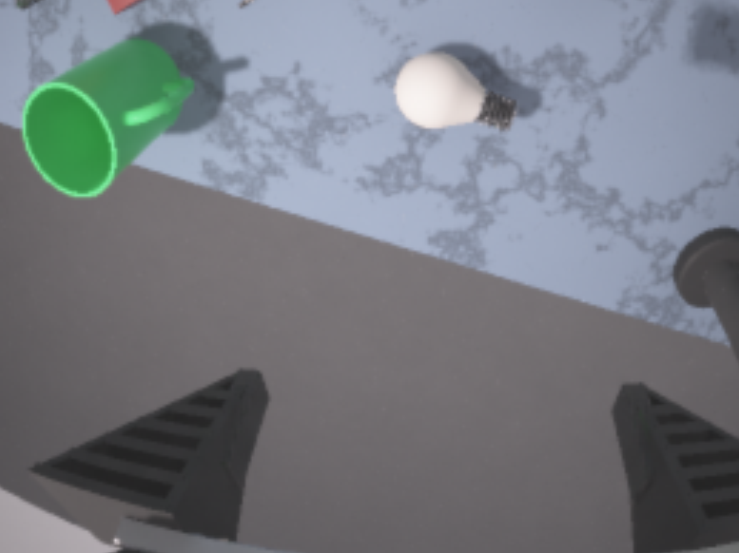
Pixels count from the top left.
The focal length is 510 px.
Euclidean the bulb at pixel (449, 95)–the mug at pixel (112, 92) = 9.0 in
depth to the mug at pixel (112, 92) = 11.9 in
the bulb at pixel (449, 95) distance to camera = 12.1 in
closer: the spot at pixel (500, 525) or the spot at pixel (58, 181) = The spot at pixel (58, 181)
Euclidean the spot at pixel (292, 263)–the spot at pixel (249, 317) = 10.6 in
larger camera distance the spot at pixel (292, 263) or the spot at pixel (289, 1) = The spot at pixel (292, 263)
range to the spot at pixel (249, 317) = 57.7 in
